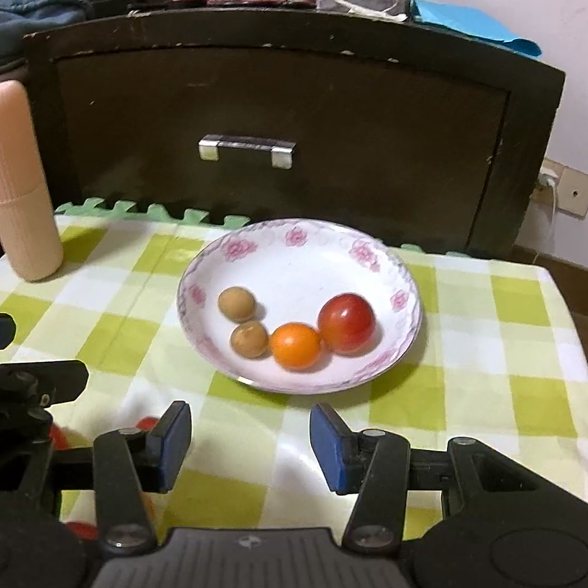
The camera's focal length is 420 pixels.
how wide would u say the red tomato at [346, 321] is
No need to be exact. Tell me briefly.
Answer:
40 millimeters wide.
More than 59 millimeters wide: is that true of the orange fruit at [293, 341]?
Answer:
No.
